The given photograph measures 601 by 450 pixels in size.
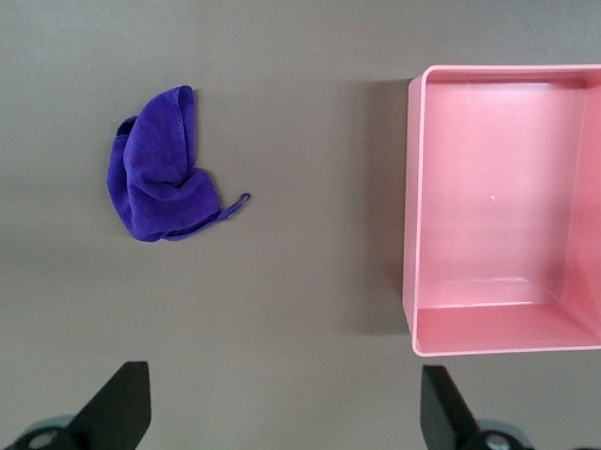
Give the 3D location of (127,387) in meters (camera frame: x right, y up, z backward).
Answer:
(-0.050, -0.047, -0.136)

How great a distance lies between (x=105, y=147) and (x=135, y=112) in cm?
5.7

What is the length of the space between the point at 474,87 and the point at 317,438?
1.723ft

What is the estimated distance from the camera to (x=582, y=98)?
537 millimetres

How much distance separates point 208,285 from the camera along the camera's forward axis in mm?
610

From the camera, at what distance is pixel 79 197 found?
0.578 meters

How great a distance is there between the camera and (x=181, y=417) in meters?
0.665

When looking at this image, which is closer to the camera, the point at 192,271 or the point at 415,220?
the point at 415,220

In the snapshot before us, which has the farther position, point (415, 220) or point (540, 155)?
point (540, 155)

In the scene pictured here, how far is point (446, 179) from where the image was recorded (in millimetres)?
566

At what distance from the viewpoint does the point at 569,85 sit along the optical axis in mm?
534

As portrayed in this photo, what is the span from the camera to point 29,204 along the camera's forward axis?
1.905ft

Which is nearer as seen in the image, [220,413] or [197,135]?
[197,135]

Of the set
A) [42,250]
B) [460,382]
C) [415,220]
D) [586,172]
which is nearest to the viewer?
[415,220]

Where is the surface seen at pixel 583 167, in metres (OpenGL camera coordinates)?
(0.352, 0.071, -0.554)

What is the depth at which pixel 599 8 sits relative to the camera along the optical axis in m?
0.512

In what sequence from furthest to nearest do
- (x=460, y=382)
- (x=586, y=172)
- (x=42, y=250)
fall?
1. (x=460, y=382)
2. (x=42, y=250)
3. (x=586, y=172)

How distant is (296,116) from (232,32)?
120 millimetres

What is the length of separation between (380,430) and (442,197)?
1.151ft

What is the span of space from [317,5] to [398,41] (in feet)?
0.335

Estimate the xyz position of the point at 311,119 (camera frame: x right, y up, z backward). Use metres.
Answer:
(0.013, 0.126, -0.550)

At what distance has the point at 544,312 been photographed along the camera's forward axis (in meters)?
0.591

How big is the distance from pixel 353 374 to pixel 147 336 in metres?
0.283
